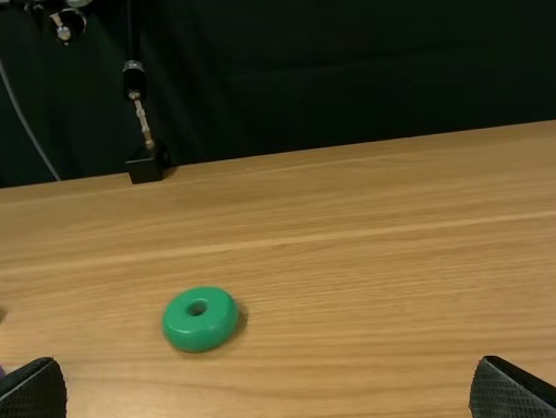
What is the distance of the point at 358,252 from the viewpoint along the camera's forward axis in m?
0.386

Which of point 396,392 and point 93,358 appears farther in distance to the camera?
point 93,358

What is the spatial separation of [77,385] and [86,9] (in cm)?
48.2

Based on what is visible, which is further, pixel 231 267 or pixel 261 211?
pixel 261 211

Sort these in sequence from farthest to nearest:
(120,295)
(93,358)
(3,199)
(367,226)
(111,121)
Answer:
1. (111,121)
2. (3,199)
3. (367,226)
4. (120,295)
5. (93,358)

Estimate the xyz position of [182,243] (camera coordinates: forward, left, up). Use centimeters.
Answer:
(44.0, 10.0, -3.7)

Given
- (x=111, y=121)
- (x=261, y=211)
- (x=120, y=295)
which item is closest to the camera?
(x=120, y=295)

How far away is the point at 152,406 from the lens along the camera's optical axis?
26.9cm

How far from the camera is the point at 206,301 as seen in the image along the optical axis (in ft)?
1.066

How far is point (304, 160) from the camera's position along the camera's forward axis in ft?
1.918

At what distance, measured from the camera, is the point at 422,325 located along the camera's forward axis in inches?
11.80

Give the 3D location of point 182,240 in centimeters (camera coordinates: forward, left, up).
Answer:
(44.7, 10.1, -3.4)

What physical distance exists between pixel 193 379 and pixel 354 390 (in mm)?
109

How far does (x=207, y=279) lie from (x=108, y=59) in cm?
45.6

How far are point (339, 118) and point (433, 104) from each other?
0.484 ft

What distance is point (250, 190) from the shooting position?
52.9 cm

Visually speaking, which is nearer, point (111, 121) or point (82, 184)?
point (82, 184)

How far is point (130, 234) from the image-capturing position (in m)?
0.475

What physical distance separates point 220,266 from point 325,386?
16.5cm

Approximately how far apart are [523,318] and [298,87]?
48.9cm

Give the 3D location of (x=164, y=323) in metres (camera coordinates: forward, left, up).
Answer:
(0.312, 0.086, -0.086)

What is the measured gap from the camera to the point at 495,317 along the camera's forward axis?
0.978ft

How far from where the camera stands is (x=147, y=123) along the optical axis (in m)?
0.617
